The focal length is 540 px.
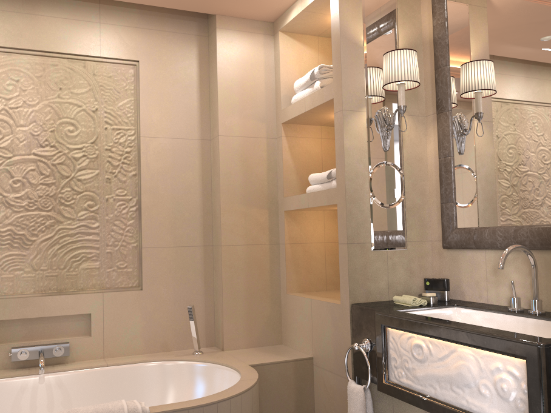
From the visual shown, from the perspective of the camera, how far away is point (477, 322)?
90.0 inches

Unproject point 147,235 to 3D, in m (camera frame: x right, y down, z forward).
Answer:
(-0.73, 0.17, 3.07)

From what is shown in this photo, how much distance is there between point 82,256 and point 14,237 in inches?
14.1

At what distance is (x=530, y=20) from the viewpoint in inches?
86.4

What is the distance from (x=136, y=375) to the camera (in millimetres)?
2820

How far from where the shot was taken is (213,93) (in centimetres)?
320

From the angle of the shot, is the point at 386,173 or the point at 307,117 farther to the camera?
the point at 307,117

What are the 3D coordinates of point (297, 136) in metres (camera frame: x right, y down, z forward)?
(0.13, -0.42, 3.25)

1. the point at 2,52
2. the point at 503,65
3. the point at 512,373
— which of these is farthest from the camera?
the point at 2,52

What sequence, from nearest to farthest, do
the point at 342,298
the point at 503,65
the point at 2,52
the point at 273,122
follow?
the point at 503,65 → the point at 342,298 → the point at 2,52 → the point at 273,122

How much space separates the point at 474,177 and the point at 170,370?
5.97ft

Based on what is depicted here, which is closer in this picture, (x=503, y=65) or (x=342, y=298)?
(x=503, y=65)

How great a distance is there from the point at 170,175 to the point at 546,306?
2041 millimetres

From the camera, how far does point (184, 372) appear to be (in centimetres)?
285

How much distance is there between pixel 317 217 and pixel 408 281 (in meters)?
0.78

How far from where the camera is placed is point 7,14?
9.30 ft

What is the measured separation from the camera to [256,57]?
3257mm

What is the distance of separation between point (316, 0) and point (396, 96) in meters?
0.67

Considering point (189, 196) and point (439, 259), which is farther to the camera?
point (189, 196)

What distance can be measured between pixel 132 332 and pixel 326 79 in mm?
1752

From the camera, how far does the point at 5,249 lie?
9.12ft

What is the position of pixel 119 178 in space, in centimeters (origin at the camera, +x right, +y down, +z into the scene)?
(-89, -16, 304)

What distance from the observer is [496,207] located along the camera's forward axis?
7.71 ft
